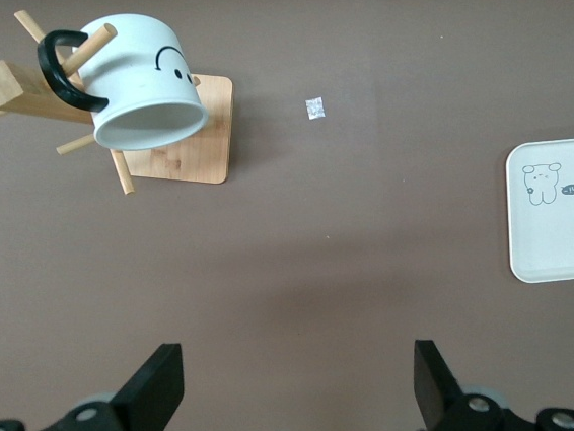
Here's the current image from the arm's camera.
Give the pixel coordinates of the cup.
(141,87)
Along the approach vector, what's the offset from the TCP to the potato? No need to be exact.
This image doesn't seem to have a potato in it.
